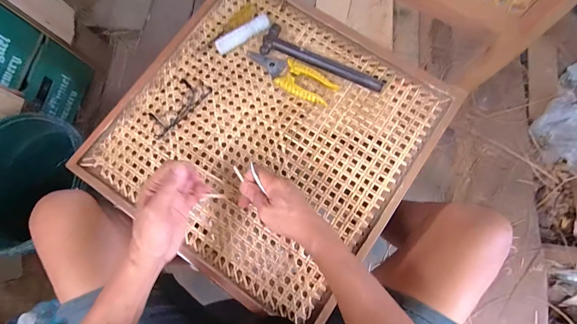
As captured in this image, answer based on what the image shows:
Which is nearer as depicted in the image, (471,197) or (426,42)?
(471,197)

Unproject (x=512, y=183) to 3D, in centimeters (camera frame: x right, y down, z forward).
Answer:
(68.8, 6.5, 89.7)

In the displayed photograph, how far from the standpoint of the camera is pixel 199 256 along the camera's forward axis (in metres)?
0.45

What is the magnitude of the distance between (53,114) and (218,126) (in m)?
0.82

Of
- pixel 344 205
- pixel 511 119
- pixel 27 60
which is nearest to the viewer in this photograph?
pixel 344 205

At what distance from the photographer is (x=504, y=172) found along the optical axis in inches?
36.13

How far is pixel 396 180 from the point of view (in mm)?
460

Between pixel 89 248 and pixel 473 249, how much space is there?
569mm

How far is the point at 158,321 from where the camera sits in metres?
0.42

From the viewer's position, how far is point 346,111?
19.26 inches

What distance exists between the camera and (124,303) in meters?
0.31

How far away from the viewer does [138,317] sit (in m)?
0.33

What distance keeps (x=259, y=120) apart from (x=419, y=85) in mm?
279

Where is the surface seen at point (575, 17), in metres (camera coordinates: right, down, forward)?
(1.328, -0.669, 1.348)

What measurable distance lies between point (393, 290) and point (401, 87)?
32.7 cm

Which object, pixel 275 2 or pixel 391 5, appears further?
pixel 391 5

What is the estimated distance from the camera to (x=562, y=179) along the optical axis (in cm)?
107.2

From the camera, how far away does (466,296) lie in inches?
15.74

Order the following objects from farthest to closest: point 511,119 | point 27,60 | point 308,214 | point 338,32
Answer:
point 511,119
point 27,60
point 338,32
point 308,214

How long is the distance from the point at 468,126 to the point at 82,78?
1.33 metres

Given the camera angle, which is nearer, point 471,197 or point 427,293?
point 427,293

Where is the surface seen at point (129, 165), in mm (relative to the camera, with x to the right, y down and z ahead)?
(-265, 6, 484)

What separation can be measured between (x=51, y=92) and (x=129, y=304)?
93.9 cm
